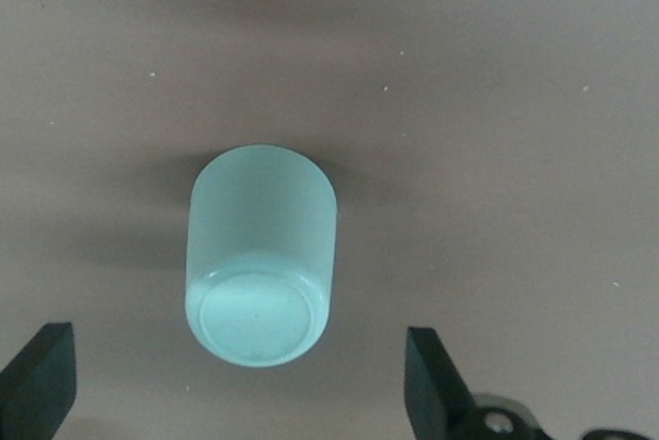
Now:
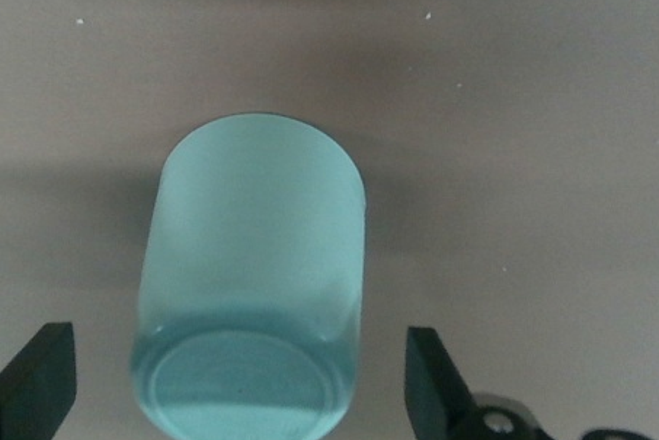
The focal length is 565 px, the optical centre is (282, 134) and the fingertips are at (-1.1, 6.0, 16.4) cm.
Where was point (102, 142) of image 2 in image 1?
[145, 160]
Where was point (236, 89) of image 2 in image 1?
[247, 123]
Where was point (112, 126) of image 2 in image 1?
[154, 148]
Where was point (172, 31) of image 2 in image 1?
[199, 68]
